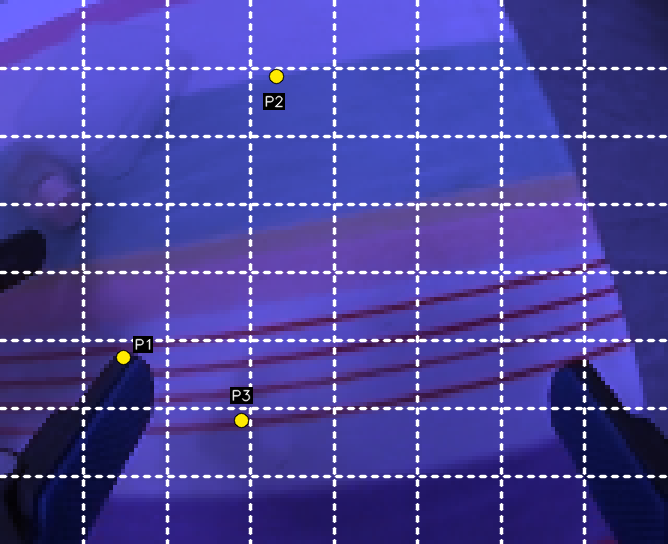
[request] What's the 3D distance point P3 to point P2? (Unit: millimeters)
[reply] Around 168mm
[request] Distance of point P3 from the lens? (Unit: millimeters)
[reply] Around 192mm
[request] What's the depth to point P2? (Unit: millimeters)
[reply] Around 243mm
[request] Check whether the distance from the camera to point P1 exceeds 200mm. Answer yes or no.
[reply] No
